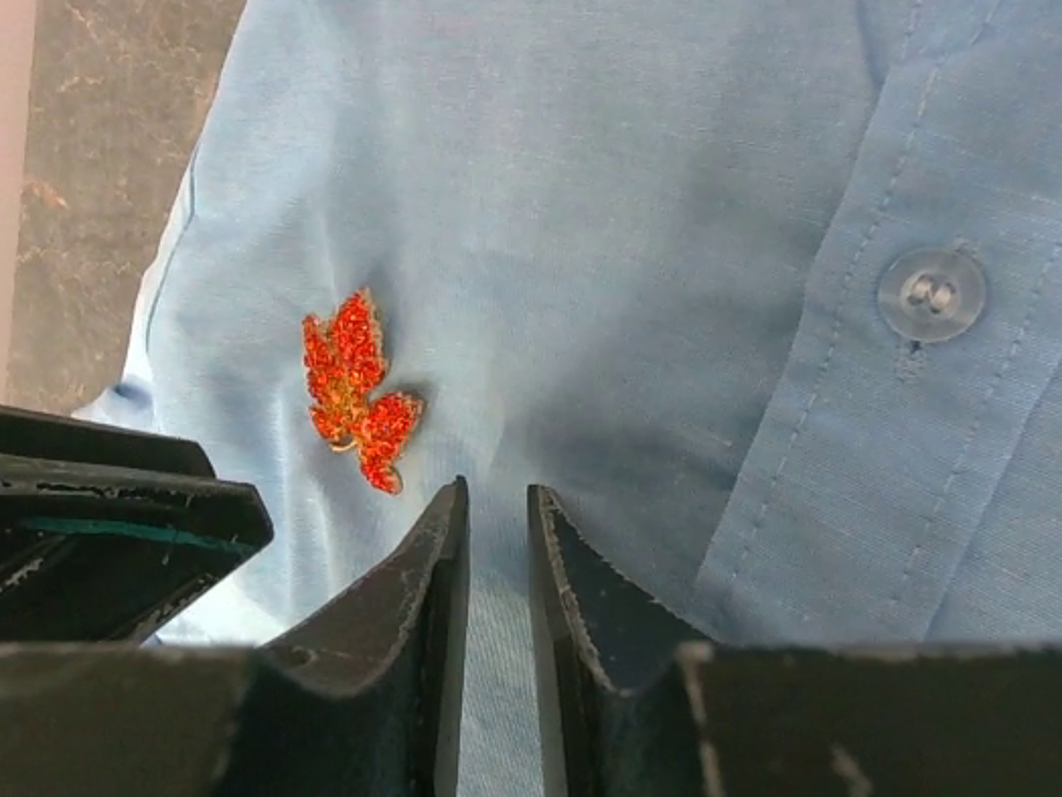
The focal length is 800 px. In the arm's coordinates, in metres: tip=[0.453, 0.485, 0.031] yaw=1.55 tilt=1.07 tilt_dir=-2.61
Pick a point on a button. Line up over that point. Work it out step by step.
Button: pixel (931, 297)
Where the gripper would land: (517, 501)
Offset right in the image ≈ 0.075 m
Offset up in the image ≈ 0.034 m
Image right, in the arm's axes = (cos(yaw), sin(yaw)) = (cos(1.55), sin(1.55)) = (0.021, 1.000)
Image up, in the arm's axes = (-sin(yaw), cos(yaw)) = (-1.000, 0.021)
Move = offset right * image right + offset up * image up = 0.075 * (0.021, 1.000) + 0.034 * (-1.000, 0.021) = (-0.032, 0.076) m
Target = tip + move = (0.453, 0.485) + (-0.032, 0.076) = (0.421, 0.561) m
Distance to move = sqrt((-0.032)^2 + 0.076^2) = 0.082 m
Lined up before moving (within 0.02 m)? 0.082 >= 0.02, so no
